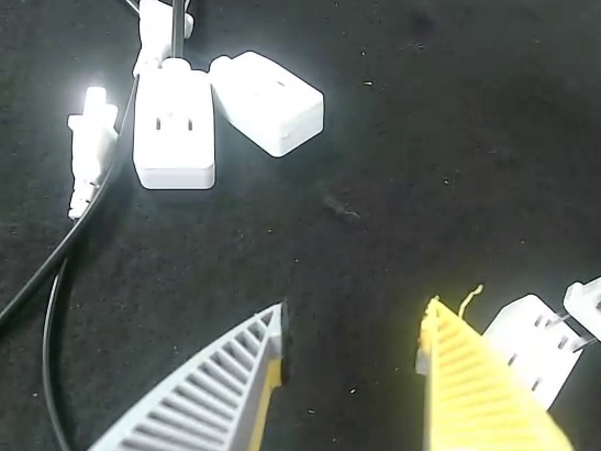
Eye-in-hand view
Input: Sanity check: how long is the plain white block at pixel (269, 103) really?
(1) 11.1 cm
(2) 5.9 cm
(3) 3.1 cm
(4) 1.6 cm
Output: (2) 5.9 cm
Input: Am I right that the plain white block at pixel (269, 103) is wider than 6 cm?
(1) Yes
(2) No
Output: (2) No
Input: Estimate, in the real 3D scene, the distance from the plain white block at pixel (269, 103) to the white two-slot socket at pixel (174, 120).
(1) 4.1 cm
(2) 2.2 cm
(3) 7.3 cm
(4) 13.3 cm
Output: (1) 4.1 cm
